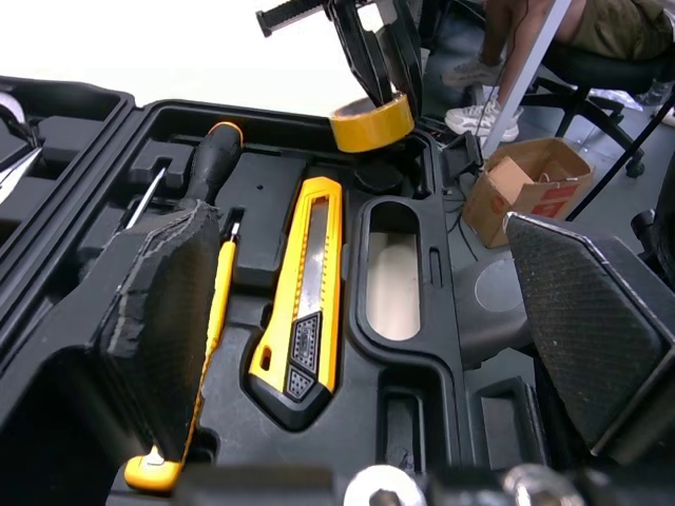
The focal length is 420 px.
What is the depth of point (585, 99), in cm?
140.0
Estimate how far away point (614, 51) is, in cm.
116.6
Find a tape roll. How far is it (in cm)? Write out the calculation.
Pixel: (364, 127)
Edges: (333, 135), (410, 111)
Size in the image = √((410 - 333)² + (135 - 111)²) = 81 px
Actual size ≈ 4.5 cm
Depth = focal length × actual size / size in the image = 420 × 4.5 / 81 = 23.3 cm
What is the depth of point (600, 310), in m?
0.067
